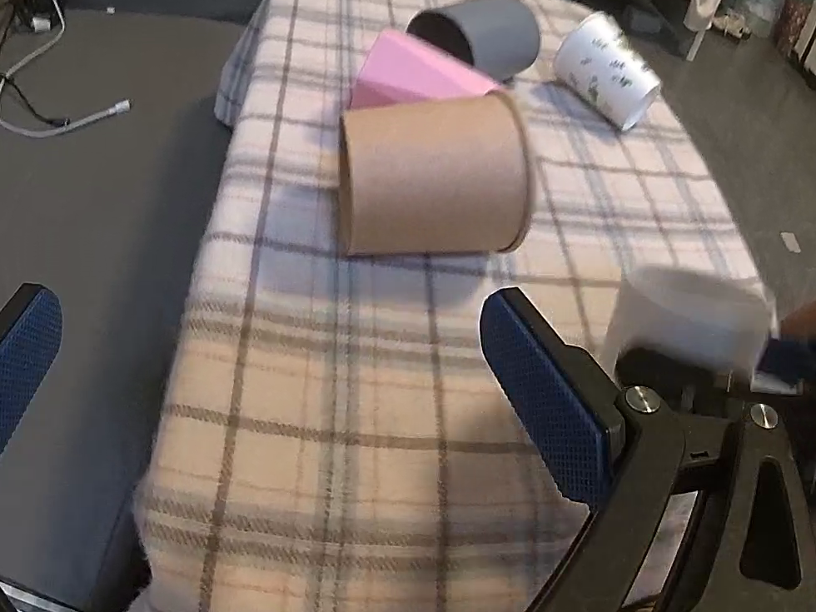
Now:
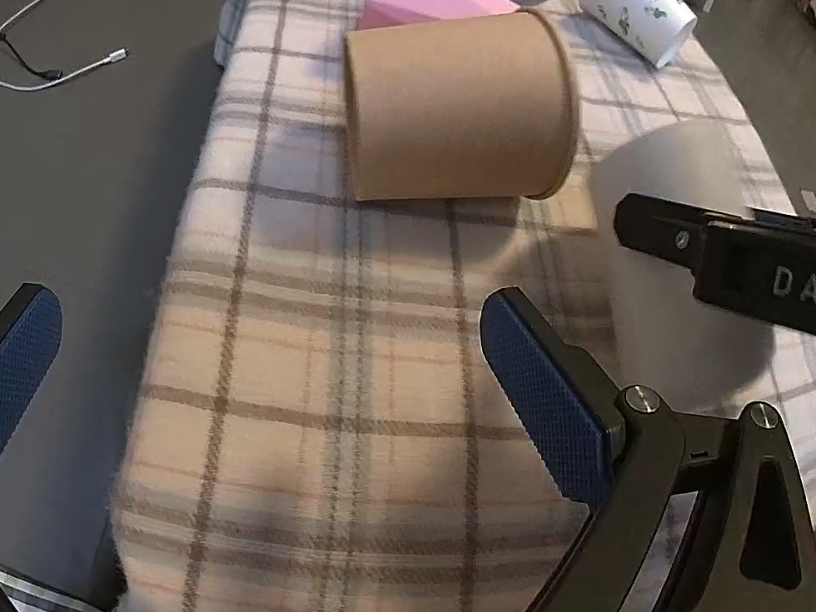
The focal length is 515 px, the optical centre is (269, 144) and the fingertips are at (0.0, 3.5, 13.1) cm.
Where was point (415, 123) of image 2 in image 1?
[398, 188]
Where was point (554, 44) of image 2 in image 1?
[516, 125]
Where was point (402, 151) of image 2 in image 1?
[387, 211]
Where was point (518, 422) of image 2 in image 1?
[507, 428]
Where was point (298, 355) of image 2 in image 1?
[297, 381]
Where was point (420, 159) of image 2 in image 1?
[402, 218]
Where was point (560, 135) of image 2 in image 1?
[521, 200]
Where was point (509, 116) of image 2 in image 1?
[477, 183]
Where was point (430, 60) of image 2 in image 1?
[412, 136]
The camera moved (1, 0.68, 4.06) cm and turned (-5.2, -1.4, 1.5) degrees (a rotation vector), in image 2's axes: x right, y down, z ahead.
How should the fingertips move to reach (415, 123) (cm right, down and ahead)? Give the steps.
Same point in image 1: (398, 188)
Lens distortion: too large to triangulate
Depth ≈ 18.5 cm
Right of the camera ≈ 5.4 cm
Down from the camera ≈ -0.8 cm
Offset = (right, down, depth) - fingertips = (5.4, -0.8, 18.5) - (0.0, 3.5, 13.1) = (5.4, -4.3, 5.4) cm
Between the fingers? no
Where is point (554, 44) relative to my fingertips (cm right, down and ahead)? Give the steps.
Same point in image 1: (516, 125)
Lens distortion: too large to triangulate
Depth ≈ 17.9 cm
Right of the camera ≈ 11.3 cm
Down from the camera ≈ -4.0 cm
Offset = (right, down, depth) - fingertips = (11.3, -4.0, 17.9) - (0.0, 3.5, 13.1) = (11.3, -7.5, 4.8) cm
Between the fingers? no
